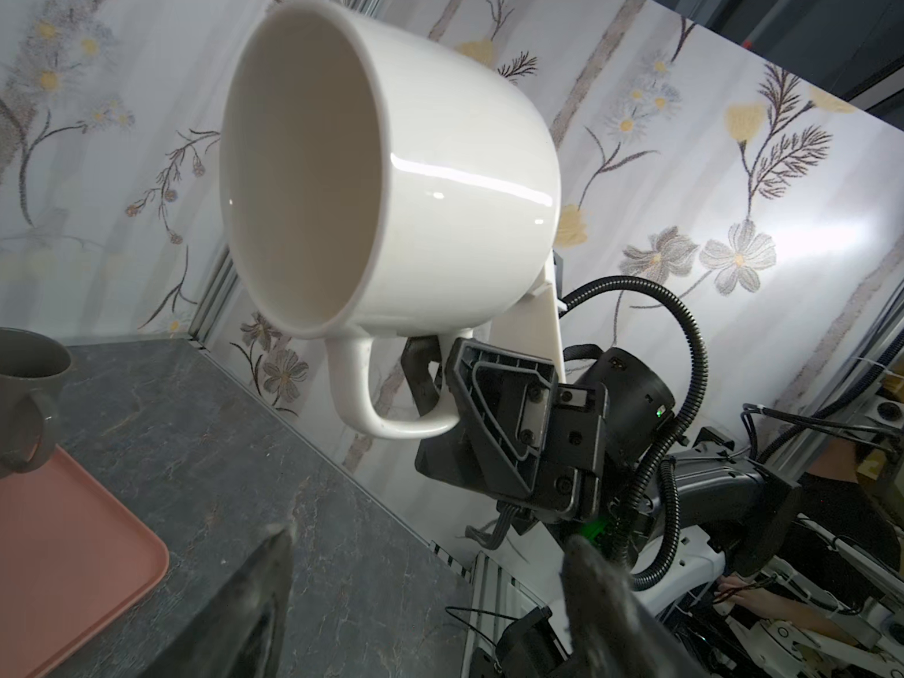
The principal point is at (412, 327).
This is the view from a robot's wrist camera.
Q: What is the vector from the point where the gripper's fingertips close together to the white mug? Camera axes: x right, y down, z forward. Unit: millimeters.
A: (-7, -83, -6)
